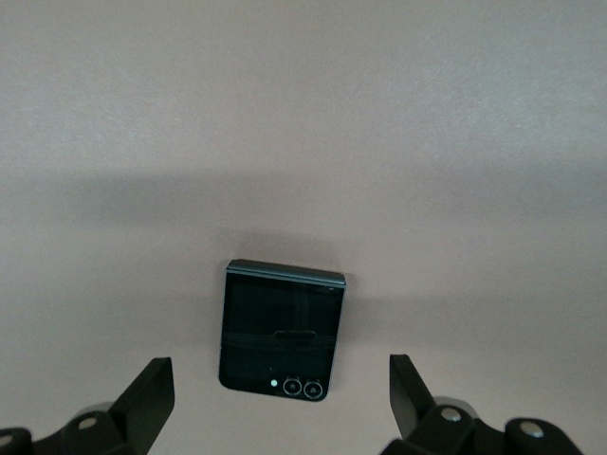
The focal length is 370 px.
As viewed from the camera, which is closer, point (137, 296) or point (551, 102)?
point (551, 102)

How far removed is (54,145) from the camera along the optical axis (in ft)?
0.72

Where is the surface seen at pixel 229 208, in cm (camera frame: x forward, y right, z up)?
(22.1, -4.6, 1.3)

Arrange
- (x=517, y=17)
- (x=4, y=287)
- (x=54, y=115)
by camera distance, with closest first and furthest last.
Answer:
(x=517, y=17), (x=54, y=115), (x=4, y=287)

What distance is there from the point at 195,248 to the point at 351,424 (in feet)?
0.51

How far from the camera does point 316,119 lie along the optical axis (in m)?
0.21

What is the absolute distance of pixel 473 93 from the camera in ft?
0.66

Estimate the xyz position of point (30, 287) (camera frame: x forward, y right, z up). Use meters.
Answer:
(0.238, -0.180, -0.038)

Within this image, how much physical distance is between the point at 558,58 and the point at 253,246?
0.20 metres

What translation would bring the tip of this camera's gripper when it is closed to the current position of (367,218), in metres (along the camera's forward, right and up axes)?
(0.054, 0.047, 0.066)

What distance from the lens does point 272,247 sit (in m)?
0.23

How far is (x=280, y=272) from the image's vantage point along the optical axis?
0.708 ft

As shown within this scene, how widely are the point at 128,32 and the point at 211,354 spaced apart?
0.655 feet

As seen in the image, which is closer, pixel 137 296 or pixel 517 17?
pixel 517 17

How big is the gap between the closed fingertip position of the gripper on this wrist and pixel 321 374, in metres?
0.07

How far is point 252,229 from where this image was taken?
0.22 m

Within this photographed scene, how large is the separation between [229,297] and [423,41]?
0.18m

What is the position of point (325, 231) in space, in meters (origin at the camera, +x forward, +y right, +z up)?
(0.221, 0.012, -0.002)

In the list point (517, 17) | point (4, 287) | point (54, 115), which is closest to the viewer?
point (517, 17)

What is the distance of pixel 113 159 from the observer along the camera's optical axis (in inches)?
8.60

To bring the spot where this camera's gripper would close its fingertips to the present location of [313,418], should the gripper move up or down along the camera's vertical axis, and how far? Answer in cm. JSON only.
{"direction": "down", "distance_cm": 6.9}

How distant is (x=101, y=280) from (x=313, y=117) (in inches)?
6.64

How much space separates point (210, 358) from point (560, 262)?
0.23 metres

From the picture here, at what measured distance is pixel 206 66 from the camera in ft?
0.67

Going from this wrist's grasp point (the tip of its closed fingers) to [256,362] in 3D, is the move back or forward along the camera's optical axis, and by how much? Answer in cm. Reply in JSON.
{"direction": "forward", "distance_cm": 6.1}

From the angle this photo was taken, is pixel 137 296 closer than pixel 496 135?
No

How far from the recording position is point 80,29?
20.4 centimetres
